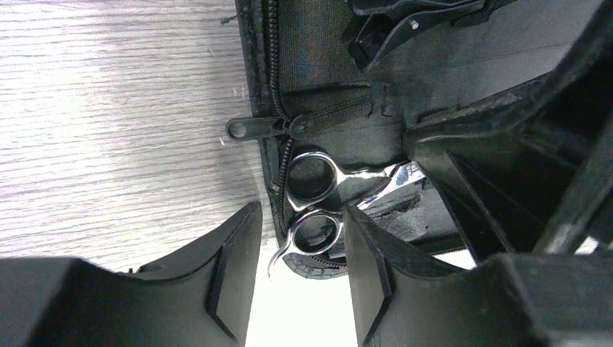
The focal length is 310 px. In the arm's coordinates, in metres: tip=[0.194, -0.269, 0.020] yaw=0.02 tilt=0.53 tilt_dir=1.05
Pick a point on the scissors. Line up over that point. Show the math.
Scissors: at (405, 173)
Spot straight below the gripper: (299, 212)
Offset right in the picture: about 0.055 m
Offset up in the picture: about 0.014 m
Picture right, in the arm's axes = (cos(yaw), sin(yaw)) = (cos(0.02), sin(0.02)) = (1.000, 0.020)
Picture up, in the arm's axes = (-sin(yaw), cos(yaw)) = (-0.020, 1.000)
Move = offset right * picture right + offset up * picture up = 0.055 * (1.000, 0.020) + 0.014 * (-0.020, 1.000) = (0.055, 0.015) m
Target = tip + move = (0.194, -0.269) + (0.055, 0.015) = (0.249, -0.254) m
Length of the move = sqrt(0.055^2 + 0.015^2) = 0.057 m
Lined up already (within 0.02 m)? 0.057 >= 0.02, so no
